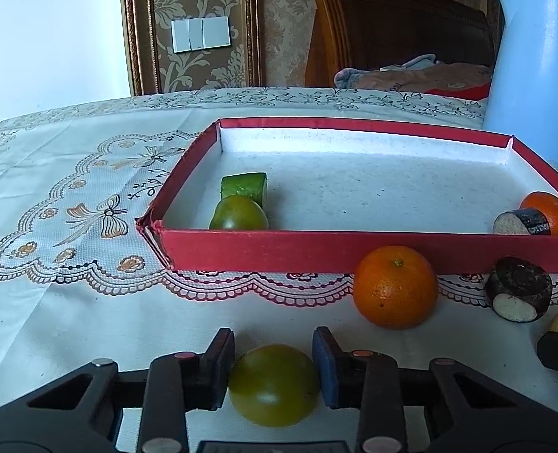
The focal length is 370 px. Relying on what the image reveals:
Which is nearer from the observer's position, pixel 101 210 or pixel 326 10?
pixel 101 210

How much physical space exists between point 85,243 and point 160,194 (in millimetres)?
68

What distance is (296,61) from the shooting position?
4.004 feet

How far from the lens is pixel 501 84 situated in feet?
1.29

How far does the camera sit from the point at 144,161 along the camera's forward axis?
0.35m

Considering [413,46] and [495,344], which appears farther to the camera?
[413,46]

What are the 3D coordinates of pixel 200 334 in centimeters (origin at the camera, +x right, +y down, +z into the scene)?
(-3.9, 5.2, 17.5)

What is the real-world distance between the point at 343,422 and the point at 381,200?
187mm

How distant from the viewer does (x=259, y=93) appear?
590 mm

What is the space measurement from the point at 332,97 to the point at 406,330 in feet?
1.55

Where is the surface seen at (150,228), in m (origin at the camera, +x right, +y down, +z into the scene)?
(-0.069, 0.001, 0.194)

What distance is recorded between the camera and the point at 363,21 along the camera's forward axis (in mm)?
1203

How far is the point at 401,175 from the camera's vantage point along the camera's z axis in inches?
12.53

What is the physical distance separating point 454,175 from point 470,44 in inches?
83.85

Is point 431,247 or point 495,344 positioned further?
point 431,247

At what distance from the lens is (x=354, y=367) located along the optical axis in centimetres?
10.4

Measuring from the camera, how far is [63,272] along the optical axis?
0.21 meters

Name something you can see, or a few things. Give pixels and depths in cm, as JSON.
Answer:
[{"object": "green tomato", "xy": [237, 213], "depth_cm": 21.2}, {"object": "red tray", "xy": [327, 252], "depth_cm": 19.5}, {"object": "pale blue kettle", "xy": [548, 74], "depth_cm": 33.7}]
